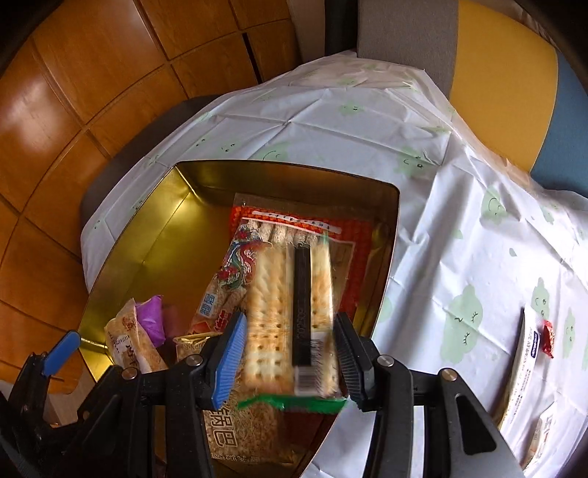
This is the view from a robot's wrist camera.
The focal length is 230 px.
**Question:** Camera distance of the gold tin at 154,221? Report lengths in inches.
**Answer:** 10.1 in.

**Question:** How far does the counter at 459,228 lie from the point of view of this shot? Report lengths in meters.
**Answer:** 0.173 m.

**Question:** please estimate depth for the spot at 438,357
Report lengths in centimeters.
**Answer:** 13.8 cm.

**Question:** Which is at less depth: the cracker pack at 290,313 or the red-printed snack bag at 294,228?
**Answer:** The cracker pack.

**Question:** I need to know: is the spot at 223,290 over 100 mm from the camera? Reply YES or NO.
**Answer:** YES.

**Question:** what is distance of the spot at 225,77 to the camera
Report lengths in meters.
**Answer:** 0.731 m.

